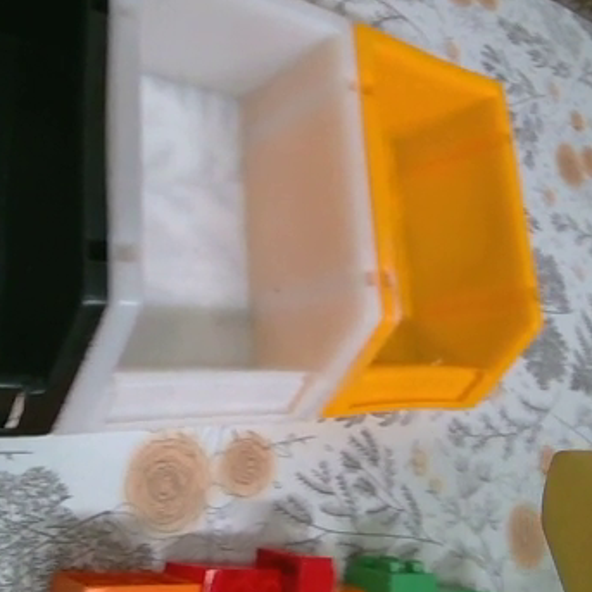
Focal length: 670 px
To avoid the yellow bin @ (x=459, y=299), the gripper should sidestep left.
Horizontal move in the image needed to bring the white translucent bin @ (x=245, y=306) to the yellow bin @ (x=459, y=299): right.
